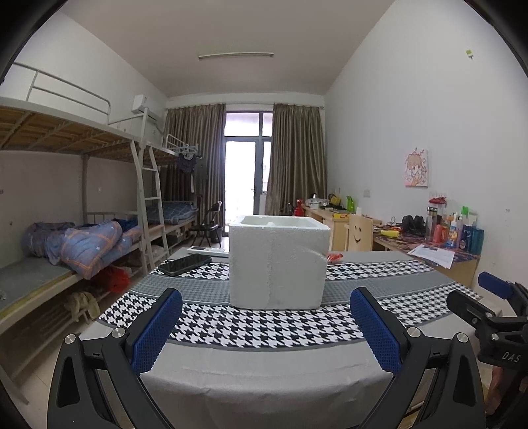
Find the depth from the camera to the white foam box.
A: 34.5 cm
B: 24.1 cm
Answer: A
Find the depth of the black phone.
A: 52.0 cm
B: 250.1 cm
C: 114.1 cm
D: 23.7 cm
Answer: A
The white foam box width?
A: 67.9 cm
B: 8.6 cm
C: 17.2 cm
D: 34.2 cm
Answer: C
